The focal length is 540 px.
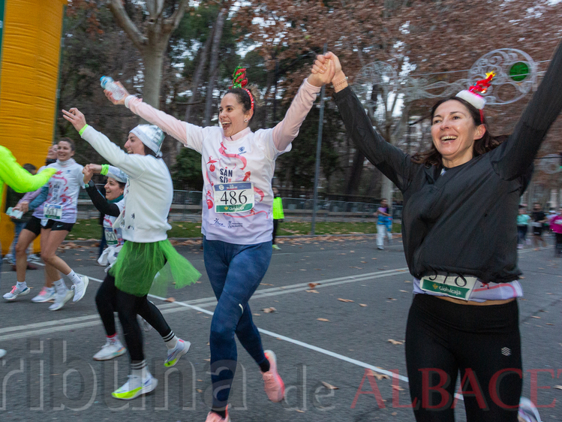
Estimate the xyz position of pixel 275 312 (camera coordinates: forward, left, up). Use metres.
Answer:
(6.77, 0.08, -1.27)

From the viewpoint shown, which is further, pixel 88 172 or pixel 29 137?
pixel 29 137

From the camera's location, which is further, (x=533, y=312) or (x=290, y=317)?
(x=533, y=312)

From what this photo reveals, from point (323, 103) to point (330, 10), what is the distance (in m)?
6.98

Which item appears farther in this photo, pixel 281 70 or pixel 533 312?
pixel 281 70

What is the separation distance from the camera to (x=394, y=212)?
41607 millimetres

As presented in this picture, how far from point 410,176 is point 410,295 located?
662 centimetres

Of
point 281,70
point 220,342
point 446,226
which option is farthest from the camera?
point 281,70

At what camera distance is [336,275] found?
1059cm

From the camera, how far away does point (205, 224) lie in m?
3.59

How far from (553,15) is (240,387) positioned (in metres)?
26.2

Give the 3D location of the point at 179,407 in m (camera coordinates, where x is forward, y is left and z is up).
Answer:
(3.73, 0.71, -1.37)

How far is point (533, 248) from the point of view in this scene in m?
26.4

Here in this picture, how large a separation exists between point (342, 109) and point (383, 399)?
8.13 ft

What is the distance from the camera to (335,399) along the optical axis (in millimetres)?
4107

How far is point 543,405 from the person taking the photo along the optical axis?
4.45 meters

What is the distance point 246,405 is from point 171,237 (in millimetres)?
11247

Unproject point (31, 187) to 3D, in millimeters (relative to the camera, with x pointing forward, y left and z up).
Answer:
(4175, 2011, 189)

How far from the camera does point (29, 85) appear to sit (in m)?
9.21

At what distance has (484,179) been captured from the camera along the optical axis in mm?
2343

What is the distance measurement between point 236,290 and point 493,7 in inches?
954

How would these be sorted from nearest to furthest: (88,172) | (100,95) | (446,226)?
1. (446,226)
2. (88,172)
3. (100,95)

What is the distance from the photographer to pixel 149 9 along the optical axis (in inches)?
529
